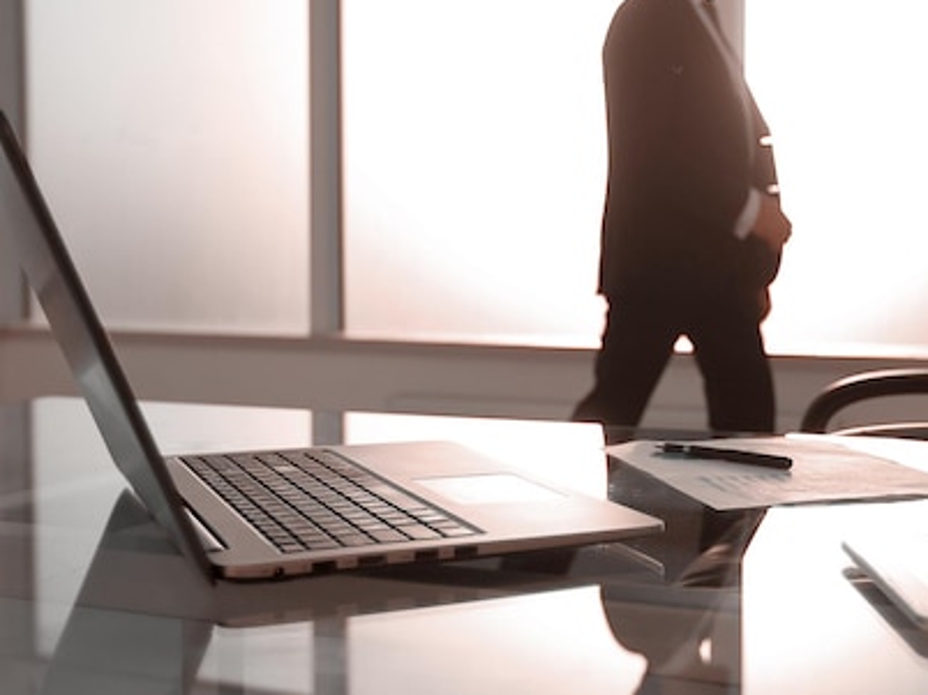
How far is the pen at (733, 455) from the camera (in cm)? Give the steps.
Edges: (657, 447), (793, 464)
True span across the view: about 12.5 cm
Span in the image = sqrt((793 - 657)^2 + (464 - 447)^2) = 137 px
Focal length: about 1330 px
Distance = focal length * true span / span in the image = 1330 * 12.5 / 137 = 121.4 cm
